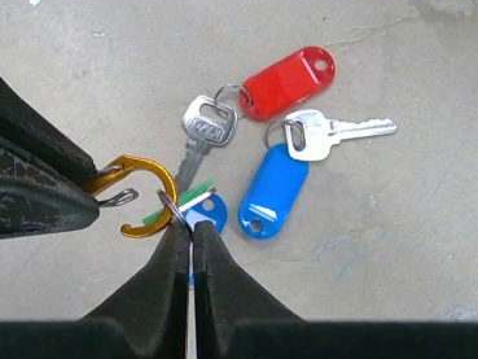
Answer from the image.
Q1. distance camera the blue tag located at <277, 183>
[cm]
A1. roughly 24.0 cm

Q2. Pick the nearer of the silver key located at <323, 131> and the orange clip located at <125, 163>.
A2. the orange clip

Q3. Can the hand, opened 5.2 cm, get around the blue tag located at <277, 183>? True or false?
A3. true

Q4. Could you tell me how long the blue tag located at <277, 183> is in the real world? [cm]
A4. roughly 4.2 cm

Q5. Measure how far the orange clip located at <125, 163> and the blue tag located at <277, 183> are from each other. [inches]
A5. roughly 4.4 in

